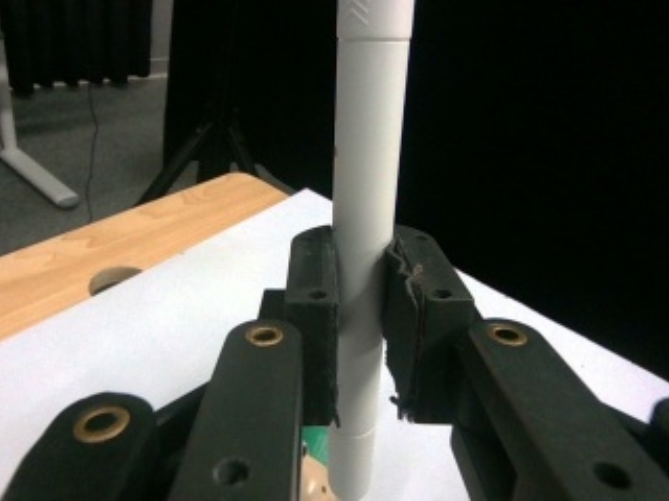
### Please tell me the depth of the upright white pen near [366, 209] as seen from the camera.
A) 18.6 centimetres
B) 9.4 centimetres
B

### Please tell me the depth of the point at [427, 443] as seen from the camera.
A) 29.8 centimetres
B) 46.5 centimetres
A

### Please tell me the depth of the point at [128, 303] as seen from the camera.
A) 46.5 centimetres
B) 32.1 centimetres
B

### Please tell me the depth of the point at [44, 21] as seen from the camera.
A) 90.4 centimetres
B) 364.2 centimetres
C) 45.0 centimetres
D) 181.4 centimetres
D

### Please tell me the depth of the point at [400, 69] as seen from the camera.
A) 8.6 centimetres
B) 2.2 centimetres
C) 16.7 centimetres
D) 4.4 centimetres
A

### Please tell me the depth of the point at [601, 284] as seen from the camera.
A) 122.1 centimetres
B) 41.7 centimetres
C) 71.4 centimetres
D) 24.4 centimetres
C

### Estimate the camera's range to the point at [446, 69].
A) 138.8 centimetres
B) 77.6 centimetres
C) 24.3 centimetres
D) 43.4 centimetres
B

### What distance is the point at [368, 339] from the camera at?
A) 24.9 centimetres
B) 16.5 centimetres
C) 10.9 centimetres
C

